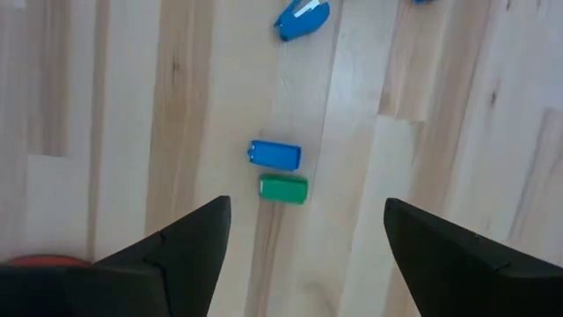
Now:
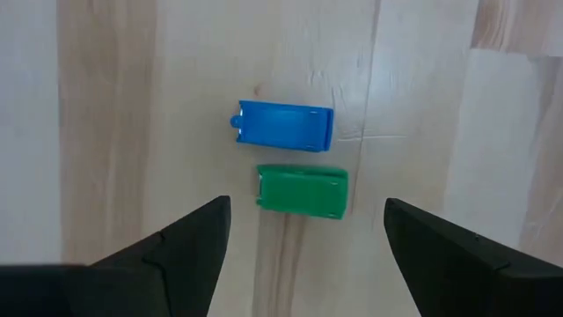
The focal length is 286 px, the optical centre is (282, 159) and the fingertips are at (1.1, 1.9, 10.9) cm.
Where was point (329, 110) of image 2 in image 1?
[299, 148]
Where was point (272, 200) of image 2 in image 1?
[267, 194]
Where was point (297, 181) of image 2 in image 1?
[281, 185]
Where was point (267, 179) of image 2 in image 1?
[265, 183]
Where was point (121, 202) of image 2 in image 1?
[180, 194]
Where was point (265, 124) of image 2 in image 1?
[265, 154]
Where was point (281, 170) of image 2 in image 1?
[272, 178]
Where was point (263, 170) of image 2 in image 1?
[263, 178]
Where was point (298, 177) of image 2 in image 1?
[282, 183]
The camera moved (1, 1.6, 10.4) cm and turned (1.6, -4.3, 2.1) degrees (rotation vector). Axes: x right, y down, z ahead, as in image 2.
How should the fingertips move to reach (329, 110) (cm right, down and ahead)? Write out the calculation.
In image 1: (299, 148)
Lens distortion: small
With the camera's turn undone = (299, 148) rotated by (-1.6, 4.3, -2.1) degrees = (320, 155)
Parallax in y = 155 - 110 = 45 px
Pixels from centre = 155 - 159 = -4 px
Depth = (focal length * move down - pixels from centre * move ahead) / parallax = (286 * 1.6 - (-4) * 10.4) / 45 = (457.6 - (-41.6)) / 45 = 499.2 / 45 = 11.1 cm
Right of the camera = (x - centre x) * depth / focal length = (329 - 282) * 11.1 / 286 = 1.8 cm
Down from the camera = (y - centre y) * depth / focal length = (110 - 159) * 11.1 / 286 = -1.9 cm
Offset = (right, down, depth) - fingertips = (1.8, -1.9, 11.1) - (1.1, 1.9, 10.9) = (0.7, -3.8, 0.2) cm
Would closing now pinch that exact spot? no
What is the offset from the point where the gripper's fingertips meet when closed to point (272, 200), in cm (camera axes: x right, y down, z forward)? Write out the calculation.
In image 1: (267, 194)
Lens distortion: small
With the camera's turn undone = (267, 194) rotated by (-1.6, 4.3, -2.1) degrees = (290, 202)
Parallax in x = 290 - 272 = 18 px
Pixels from centre = 290 - 282 = 8 px
Depth = (focal length * move right - pixels from centre * move ahead) / parallax = (286 * 1 - 8 * 10.4) / 18 = (286 - 83.2) / 18 = 202.8 / 18 = 11.3 cm
Right of the camera = (x - centre x) * depth / focal length = (272 - 282) * 11.3 / 286 = -0.4 cm
Down from the camera = (y - centre y) * depth / focal length = (200 - 159) * 11.3 / 286 = 1.6 cm
Offset = (right, down, depth) - fingertips = (-0.4, 1.6, 11.3) - (1.1, 1.9, 10.9) = (-1.5, -0.3, 0.4) cm
Would closing now pinch that exact spot? yes
